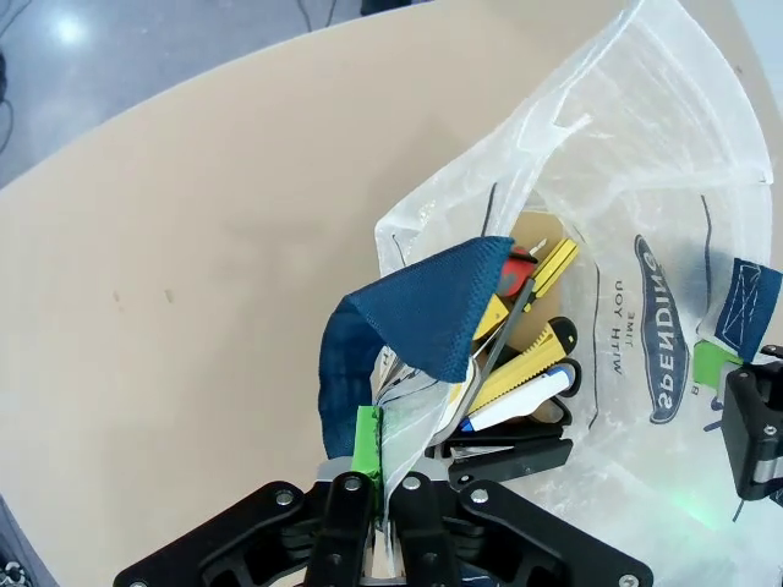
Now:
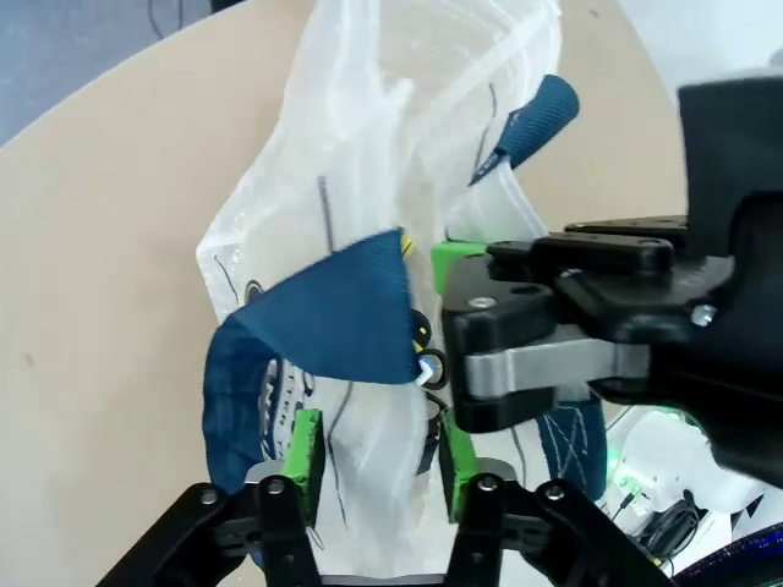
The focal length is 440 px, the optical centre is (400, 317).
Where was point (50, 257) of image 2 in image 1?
[221, 198]
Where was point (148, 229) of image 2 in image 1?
[330, 193]
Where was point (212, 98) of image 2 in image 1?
[409, 85]
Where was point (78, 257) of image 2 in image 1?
[252, 204]
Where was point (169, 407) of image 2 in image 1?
[313, 366]
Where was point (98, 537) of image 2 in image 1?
[197, 478]
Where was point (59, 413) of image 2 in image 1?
[194, 350]
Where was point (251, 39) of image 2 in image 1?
[450, 38]
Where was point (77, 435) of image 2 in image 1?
[208, 375]
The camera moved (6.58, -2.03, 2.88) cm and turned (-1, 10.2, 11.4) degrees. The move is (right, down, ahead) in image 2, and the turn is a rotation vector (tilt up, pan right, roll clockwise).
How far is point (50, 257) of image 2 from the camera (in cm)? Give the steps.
In image 1: (221, 198)
Lens distortion: too large to triangulate
Depth by eye ≈ 30.2 cm
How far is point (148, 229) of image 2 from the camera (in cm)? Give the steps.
In image 1: (330, 193)
Lens distortion: too large to triangulate
Depth by eye ≈ 33.1 cm
